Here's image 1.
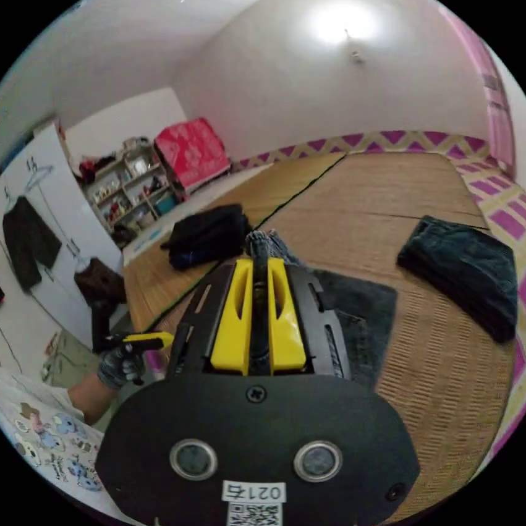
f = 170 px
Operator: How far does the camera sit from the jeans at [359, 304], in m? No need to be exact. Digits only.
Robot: 0.31
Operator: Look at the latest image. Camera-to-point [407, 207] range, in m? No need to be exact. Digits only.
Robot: 0.48
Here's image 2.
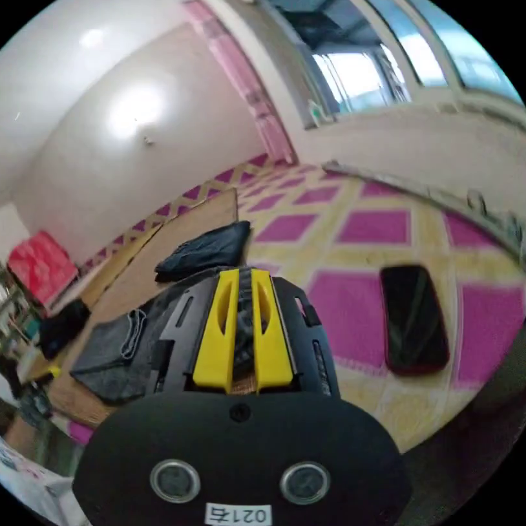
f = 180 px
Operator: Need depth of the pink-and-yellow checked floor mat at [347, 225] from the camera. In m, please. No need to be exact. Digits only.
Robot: 0.44
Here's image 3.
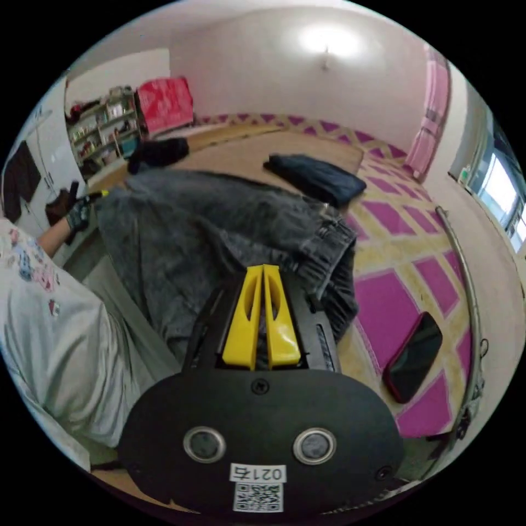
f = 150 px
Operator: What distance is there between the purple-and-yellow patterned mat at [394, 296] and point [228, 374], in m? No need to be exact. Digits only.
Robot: 0.33
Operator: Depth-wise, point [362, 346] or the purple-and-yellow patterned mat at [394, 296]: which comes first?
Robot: point [362, 346]
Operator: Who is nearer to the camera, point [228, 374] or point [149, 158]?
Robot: point [228, 374]
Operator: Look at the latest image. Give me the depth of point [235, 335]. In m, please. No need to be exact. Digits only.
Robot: 0.07
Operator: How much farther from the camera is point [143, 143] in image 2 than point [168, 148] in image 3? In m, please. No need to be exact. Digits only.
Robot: 0.81
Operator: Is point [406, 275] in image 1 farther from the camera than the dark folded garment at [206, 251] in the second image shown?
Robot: No.
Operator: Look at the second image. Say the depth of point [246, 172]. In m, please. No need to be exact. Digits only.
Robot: 1.73
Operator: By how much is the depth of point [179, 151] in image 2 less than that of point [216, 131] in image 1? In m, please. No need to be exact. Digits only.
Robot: 0.59
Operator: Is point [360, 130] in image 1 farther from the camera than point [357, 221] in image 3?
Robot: Yes.
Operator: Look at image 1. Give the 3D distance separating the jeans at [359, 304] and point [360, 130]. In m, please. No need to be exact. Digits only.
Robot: 1.66
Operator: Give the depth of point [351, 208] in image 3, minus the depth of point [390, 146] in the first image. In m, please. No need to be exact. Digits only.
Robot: -0.66
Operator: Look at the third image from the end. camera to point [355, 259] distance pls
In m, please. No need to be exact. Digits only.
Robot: 0.42
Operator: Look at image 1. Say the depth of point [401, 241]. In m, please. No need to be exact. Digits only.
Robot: 0.39
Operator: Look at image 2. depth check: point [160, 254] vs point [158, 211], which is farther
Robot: point [158, 211]
